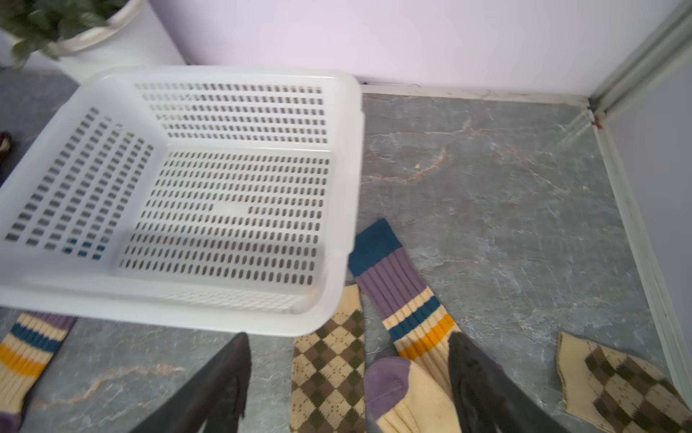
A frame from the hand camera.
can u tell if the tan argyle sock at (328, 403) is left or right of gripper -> Left
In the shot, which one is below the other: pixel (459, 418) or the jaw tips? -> Pixel (459, 418)
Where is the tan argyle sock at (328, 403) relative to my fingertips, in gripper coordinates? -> Left 21 millimeters, down 178 millimeters and forward 72 millimeters
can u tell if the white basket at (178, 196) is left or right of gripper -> Left
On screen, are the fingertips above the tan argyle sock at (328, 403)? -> Yes
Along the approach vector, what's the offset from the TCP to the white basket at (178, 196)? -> About 260 millimeters
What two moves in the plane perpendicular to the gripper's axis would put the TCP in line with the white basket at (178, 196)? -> Left 249 millimeters and down 52 millimeters
